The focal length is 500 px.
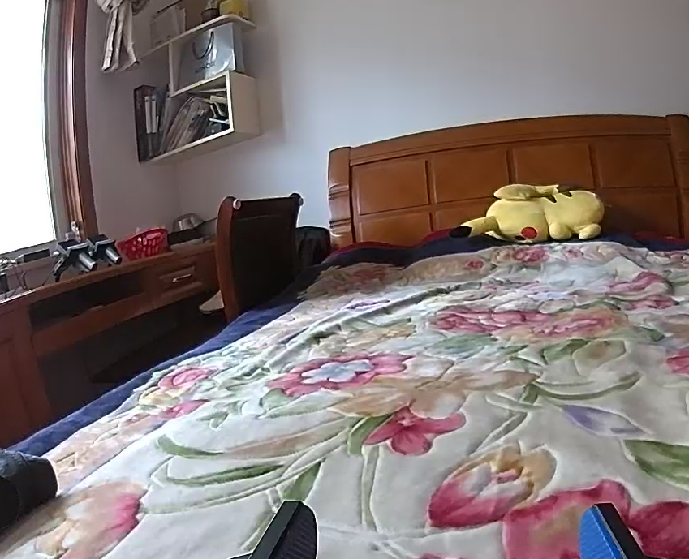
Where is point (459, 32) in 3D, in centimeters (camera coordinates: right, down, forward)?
(39.1, -98.0, 179.7)

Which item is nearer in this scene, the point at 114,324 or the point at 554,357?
the point at 554,357

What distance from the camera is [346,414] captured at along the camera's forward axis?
1.547 feet

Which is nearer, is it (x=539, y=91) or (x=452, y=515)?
(x=452, y=515)

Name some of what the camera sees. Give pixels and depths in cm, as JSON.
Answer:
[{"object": "chair", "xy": [257, 252], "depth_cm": 152.9}, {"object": "black garment", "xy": [18, 479], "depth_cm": 35.8}]

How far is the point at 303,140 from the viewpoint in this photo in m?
2.089

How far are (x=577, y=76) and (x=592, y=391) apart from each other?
1.637 meters

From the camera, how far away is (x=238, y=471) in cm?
38.7

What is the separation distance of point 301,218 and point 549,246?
104.5 cm

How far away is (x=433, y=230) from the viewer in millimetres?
1834

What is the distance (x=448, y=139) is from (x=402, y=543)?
5.732 ft

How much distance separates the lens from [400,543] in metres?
0.250

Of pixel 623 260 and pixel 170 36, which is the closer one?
pixel 623 260

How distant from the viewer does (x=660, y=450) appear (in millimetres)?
284

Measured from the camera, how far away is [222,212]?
4.566 feet

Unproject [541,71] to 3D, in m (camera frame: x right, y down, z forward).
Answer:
(0.683, -0.810, 1.706)

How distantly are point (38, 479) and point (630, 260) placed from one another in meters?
1.358

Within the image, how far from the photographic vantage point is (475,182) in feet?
5.834
